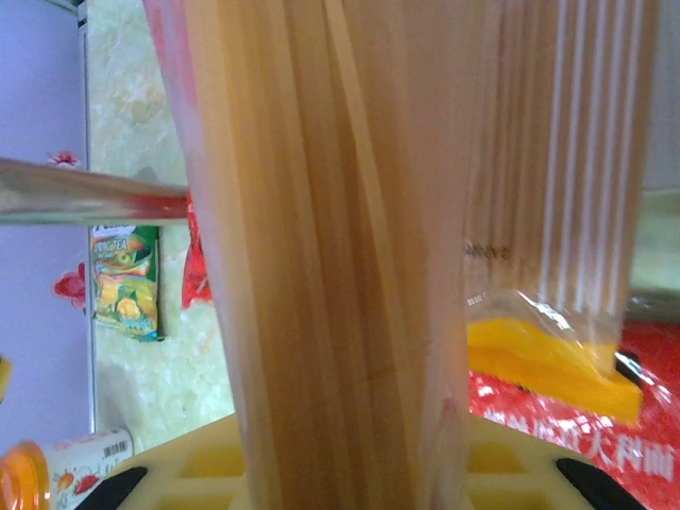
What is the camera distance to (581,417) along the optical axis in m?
0.18

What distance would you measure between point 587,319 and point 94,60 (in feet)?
1.95

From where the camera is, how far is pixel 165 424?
1.423 feet

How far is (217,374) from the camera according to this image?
382mm

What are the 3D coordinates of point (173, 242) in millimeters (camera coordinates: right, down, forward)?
(-171, -13, 416)

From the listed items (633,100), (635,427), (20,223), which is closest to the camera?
(633,100)

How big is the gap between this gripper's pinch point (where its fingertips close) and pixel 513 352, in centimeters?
8.8

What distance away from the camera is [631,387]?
0.455 ft

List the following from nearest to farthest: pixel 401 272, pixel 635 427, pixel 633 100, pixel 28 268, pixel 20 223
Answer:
pixel 401 272
pixel 633 100
pixel 635 427
pixel 20 223
pixel 28 268

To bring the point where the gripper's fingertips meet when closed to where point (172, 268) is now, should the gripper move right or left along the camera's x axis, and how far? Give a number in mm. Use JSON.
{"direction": "left", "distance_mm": 175}

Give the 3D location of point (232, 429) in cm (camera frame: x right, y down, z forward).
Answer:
(-2.0, 3.2, 7.5)

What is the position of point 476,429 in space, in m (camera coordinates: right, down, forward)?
(0.024, 0.031, 0.073)

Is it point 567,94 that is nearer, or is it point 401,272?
point 401,272

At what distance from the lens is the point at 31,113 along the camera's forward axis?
55.3 cm

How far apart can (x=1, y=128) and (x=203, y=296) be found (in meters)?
0.50

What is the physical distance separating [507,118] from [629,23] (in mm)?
42

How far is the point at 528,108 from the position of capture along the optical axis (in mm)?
140

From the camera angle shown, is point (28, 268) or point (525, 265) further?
point (28, 268)

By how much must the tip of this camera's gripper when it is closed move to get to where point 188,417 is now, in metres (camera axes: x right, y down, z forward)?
(-0.156, 0.124, 0.317)

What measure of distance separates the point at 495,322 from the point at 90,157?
1.768 feet

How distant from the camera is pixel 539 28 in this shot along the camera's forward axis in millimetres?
137

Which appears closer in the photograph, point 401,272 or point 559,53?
point 401,272

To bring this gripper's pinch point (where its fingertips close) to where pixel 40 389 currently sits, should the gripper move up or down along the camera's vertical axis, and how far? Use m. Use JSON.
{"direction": "down", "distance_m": 0.148}

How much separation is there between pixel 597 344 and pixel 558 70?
9.2 cm

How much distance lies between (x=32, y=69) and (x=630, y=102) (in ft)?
2.27

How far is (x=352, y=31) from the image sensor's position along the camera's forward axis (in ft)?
0.17

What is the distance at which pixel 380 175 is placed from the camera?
0.05 metres
